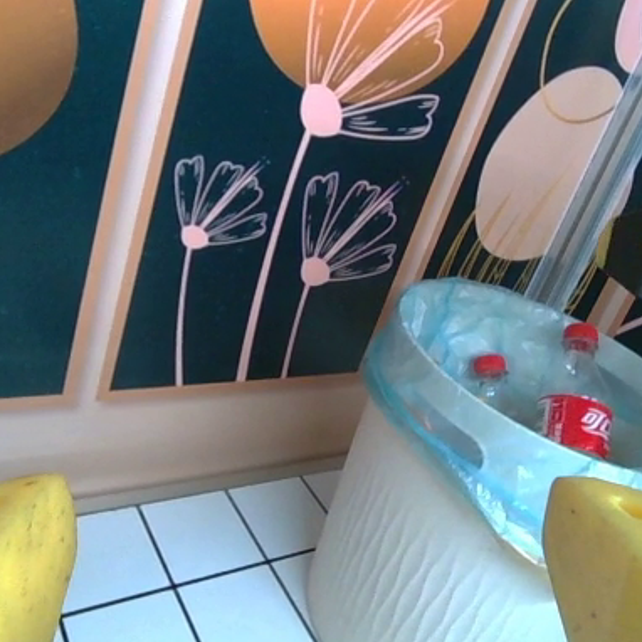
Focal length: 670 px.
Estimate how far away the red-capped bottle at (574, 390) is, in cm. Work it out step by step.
Actual size ≈ 5.3 cm
Opposite edges: (547, 390), (607, 390)
Apparent size = 607 − 547 = 60 px
Depth = focal length × actual size ÷ apparent size = 670 × 5.3 ÷ 60 = 59.2 cm
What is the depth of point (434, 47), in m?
0.631
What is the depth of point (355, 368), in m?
0.801
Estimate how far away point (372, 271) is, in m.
0.736
